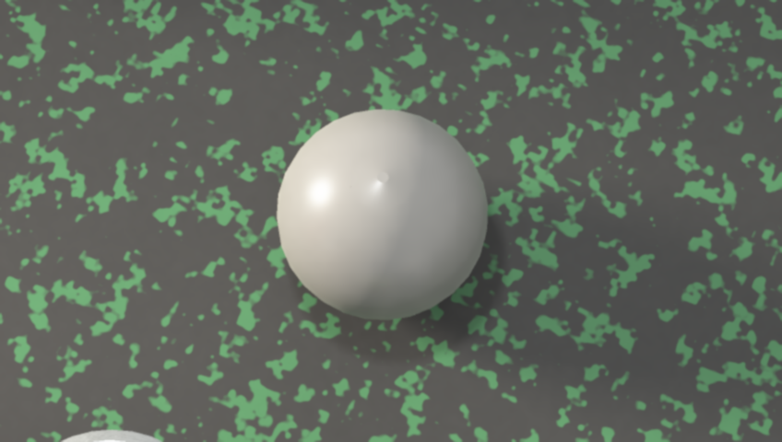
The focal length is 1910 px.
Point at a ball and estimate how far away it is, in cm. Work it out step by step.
Position in the image: (382, 215)
Opposite edges: (365, 112), (400, 318)
Size in pixels = sqrt((400 - 365)**2 + (318 - 112)**2) = 209 px
Physical size ~ 7.0 cm
Distance = focal length * physical size / size in pixels = 1910 * 7.0 / 209 = 64.0 cm
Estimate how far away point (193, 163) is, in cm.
69.8
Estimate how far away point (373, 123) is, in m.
0.63
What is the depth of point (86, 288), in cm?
68.2
